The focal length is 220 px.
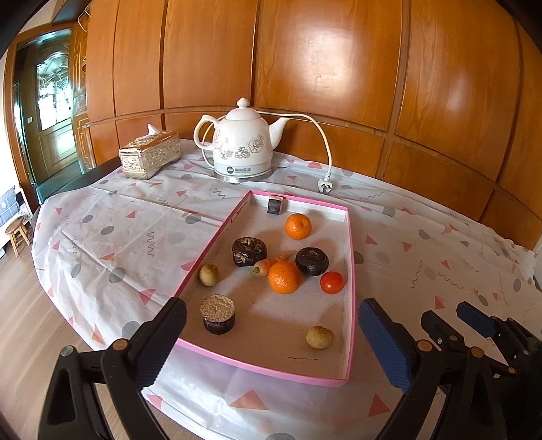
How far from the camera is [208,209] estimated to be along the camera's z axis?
397 millimetres

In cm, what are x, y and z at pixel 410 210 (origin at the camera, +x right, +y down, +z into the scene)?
(34.1, -2.9, 44.9)

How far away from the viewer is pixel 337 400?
0.468ft

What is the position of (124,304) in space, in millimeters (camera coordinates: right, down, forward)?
(-186, 102, 210)

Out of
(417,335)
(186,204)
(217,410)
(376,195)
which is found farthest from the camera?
(376,195)

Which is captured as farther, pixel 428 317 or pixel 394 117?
pixel 394 117

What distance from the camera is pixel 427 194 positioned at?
1.582ft

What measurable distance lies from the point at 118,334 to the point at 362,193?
1.805 feet

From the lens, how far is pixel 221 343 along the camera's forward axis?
0.617 feet

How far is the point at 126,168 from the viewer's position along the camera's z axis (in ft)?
1.686

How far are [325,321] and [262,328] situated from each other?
0.231 feet

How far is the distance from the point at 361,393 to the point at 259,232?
0.268 metres

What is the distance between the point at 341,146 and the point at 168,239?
46.5cm

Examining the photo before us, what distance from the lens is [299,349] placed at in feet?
0.619

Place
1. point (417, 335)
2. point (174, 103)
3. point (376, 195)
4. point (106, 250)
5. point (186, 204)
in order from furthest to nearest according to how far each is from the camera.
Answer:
point (174, 103), point (376, 195), point (186, 204), point (106, 250), point (417, 335)

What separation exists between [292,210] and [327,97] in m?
0.322

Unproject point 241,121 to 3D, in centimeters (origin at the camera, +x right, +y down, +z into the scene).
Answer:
(-6.6, -22.1, 44.4)

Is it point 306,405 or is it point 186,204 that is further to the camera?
point 186,204

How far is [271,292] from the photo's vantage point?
0.814ft

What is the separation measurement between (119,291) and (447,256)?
23.10 inches

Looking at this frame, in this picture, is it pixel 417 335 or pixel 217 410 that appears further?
pixel 417 335

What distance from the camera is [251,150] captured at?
18.05 inches

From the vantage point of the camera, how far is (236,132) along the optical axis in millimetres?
443
